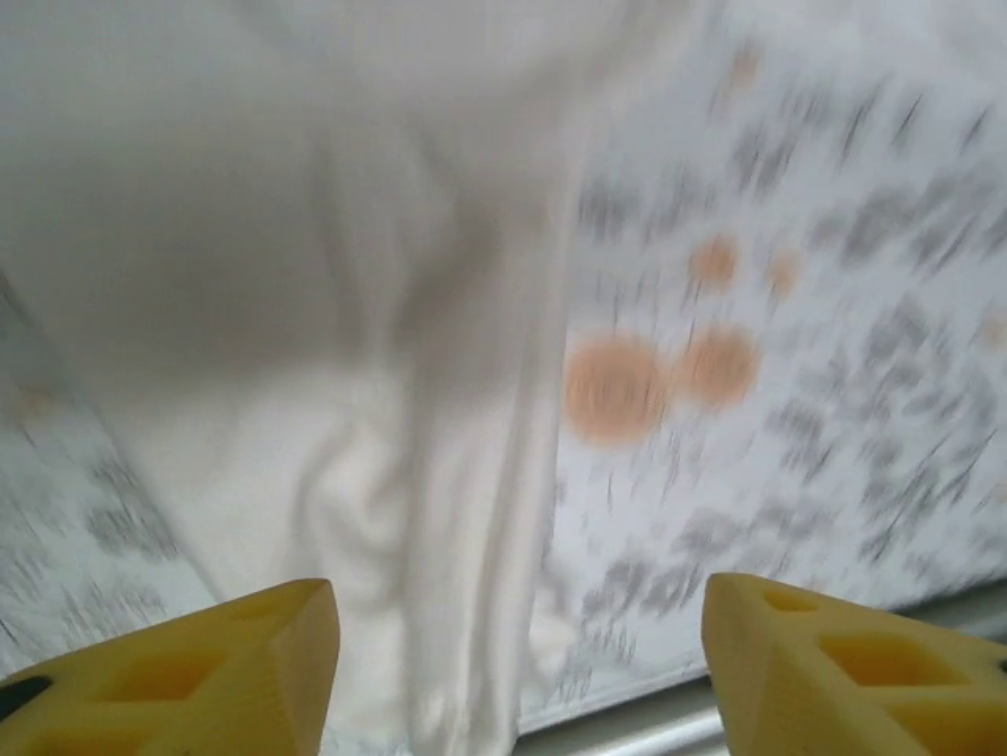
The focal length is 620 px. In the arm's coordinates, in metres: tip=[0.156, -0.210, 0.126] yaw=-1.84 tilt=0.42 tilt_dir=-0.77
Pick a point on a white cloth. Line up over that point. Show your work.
White cloth: at (285, 213)
Where the gripper would land: (445, 452)
Error right in the picture ~ -0.048 m
Error up in the picture ~ 0.079 m
Picture right, in the arm's axes = (cos(yaw), sin(yaw)) = (cos(-1.84), sin(-1.84)) = (-0.266, -0.964)
Picture up, in the arm's axes = (-sin(yaw), cos(yaw)) = (0.964, -0.266)
Move = error right * picture right + error up * picture up = -0.048 * (-0.266, -0.964) + 0.079 * (0.964, -0.266) = (0.089, 0.025) m
Goal = tip + move = (0.156, -0.210) + (0.089, 0.025) = (0.245, -0.185) m
Length of the move = sqrt(0.089**2 + 0.025**2) = 0.092 m
Already lined up (within 0.02 m)? 0.092 >= 0.02, so no
